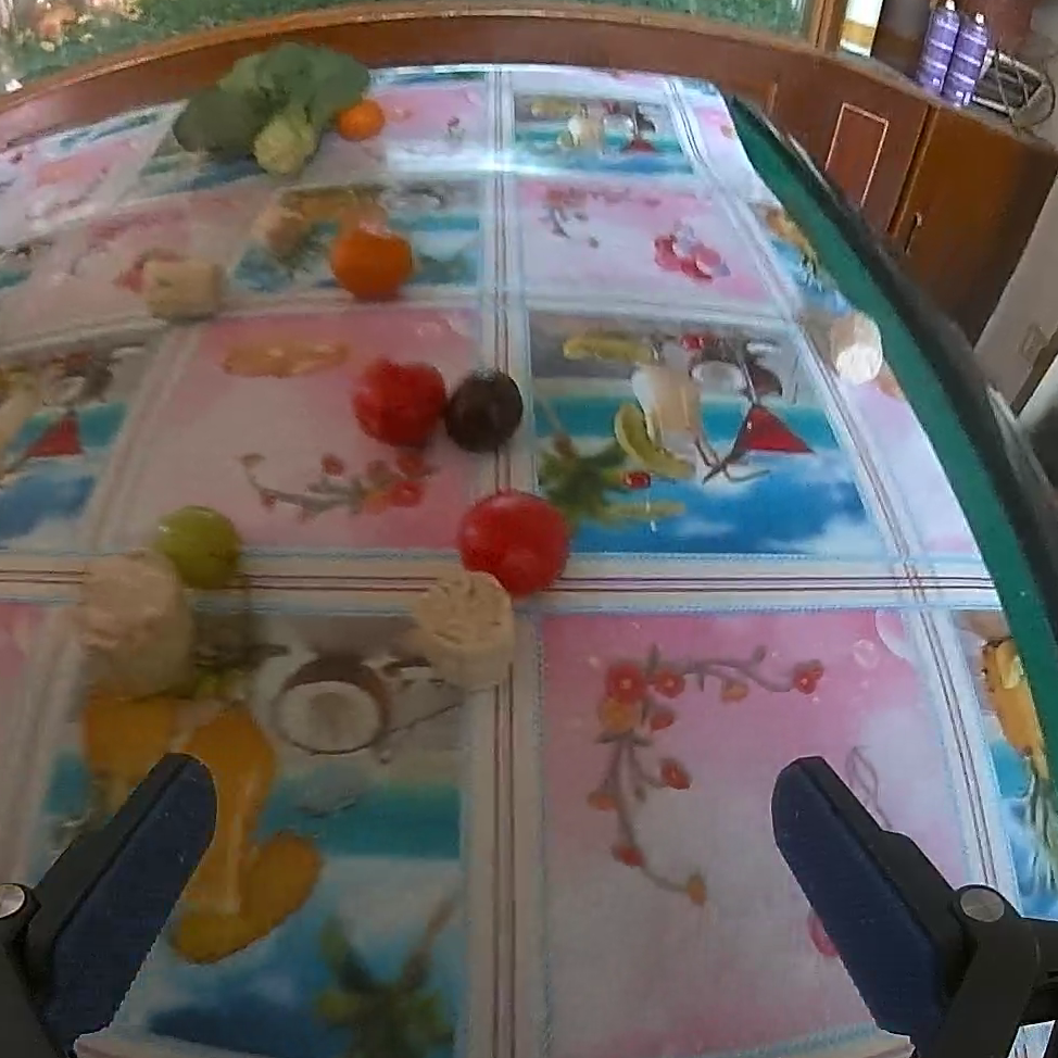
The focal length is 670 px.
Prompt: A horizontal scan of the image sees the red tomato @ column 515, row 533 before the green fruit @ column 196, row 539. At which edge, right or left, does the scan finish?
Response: left

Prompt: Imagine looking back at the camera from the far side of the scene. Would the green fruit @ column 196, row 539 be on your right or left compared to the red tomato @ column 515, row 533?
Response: right

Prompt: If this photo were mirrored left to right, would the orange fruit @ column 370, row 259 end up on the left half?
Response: no

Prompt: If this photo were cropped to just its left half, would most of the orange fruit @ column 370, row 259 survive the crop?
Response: yes

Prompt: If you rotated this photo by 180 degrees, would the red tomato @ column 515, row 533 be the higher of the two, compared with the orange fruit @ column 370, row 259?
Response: yes

